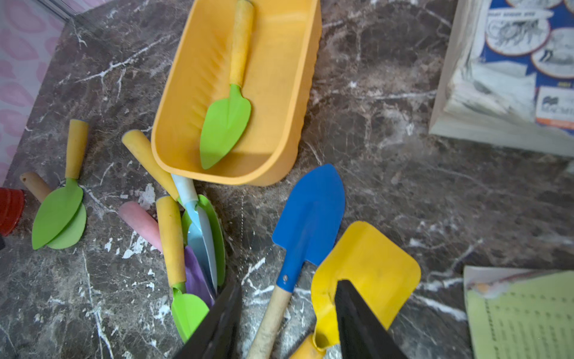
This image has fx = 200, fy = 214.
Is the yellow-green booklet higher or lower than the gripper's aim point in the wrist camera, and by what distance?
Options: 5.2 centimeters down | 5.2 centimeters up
5.2 centimeters down

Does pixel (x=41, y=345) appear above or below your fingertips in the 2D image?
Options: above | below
below

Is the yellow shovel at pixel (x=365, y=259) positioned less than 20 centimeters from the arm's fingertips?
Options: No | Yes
Yes

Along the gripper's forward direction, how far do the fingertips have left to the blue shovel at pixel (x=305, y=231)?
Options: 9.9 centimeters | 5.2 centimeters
9.9 centimeters

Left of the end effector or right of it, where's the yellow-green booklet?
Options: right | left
right

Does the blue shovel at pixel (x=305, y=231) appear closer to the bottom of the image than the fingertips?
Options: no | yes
no

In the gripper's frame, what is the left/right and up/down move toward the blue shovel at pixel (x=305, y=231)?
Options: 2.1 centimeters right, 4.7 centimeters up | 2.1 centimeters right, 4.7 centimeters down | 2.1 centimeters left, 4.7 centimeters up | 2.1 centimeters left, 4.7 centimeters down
2.1 centimeters right, 4.7 centimeters down

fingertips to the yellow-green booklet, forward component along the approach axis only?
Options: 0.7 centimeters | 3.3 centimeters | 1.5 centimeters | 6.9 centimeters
3.3 centimeters

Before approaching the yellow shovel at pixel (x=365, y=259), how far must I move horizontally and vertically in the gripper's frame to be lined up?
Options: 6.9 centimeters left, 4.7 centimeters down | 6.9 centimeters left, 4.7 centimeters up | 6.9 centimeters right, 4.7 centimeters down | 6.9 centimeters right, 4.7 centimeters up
6.9 centimeters right, 4.7 centimeters down

